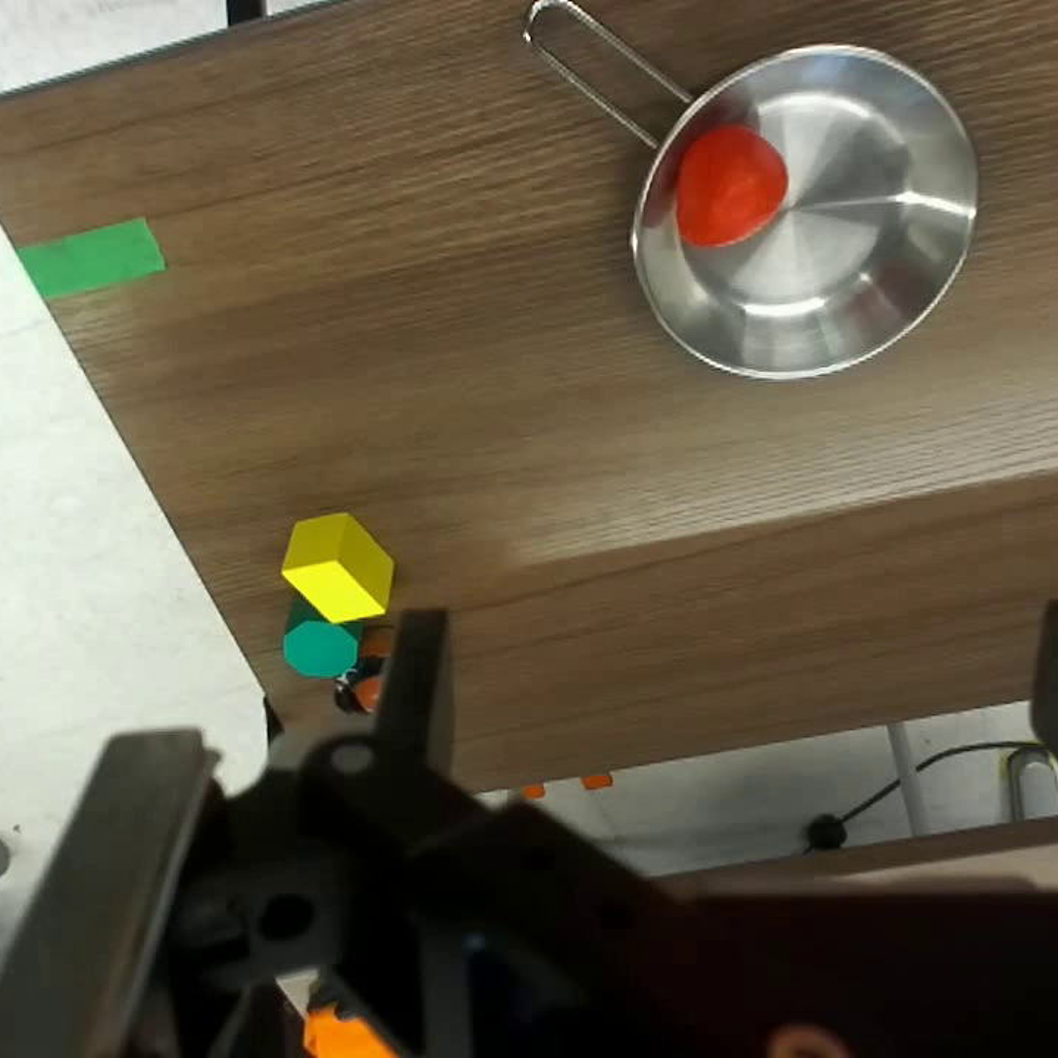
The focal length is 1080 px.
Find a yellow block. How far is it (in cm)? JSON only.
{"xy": [337, 567], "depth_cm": 51.0}
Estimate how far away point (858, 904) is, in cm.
9.5
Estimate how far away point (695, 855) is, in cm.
174.8
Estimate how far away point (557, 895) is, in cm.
8.6
